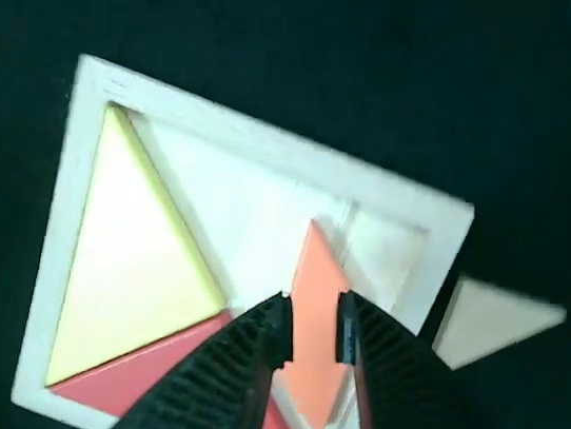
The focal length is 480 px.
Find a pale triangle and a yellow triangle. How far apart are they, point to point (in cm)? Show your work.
Pale triangle: pixel (498, 317), depth ≈ 14.8 cm
Yellow triangle: pixel (132, 254), depth ≈ 15.1 cm
Gap across the image ≈ 11.6 cm
Depth gap = 15.1 - 14.8 = 0.3 cm
Distance = √(gap across the image² + depth gap²) = √(11.6² + 0.3²) = 11.6 cm
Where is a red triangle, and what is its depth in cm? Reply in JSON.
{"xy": [132, 381], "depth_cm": 15.9}
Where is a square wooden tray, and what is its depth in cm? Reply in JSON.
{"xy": [83, 85], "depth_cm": 13.6}
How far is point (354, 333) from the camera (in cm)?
11.4
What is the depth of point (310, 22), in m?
0.135
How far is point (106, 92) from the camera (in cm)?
13.6
